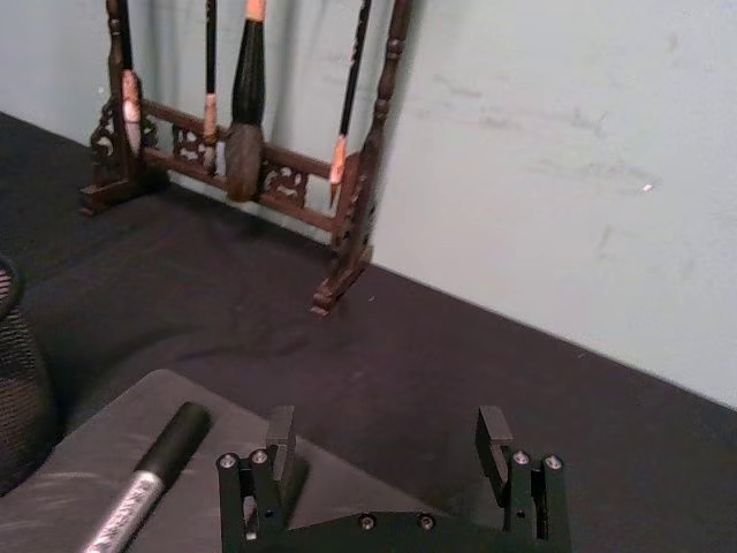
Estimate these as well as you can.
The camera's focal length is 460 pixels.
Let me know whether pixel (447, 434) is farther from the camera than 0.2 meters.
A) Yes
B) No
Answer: A)
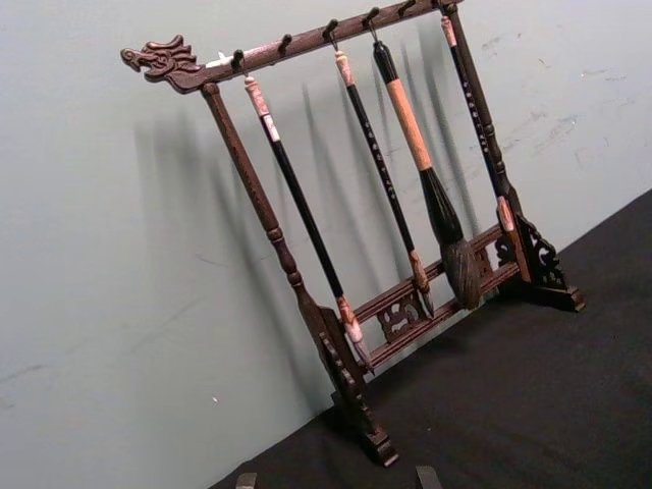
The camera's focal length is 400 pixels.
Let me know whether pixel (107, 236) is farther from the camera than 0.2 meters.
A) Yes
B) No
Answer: A)
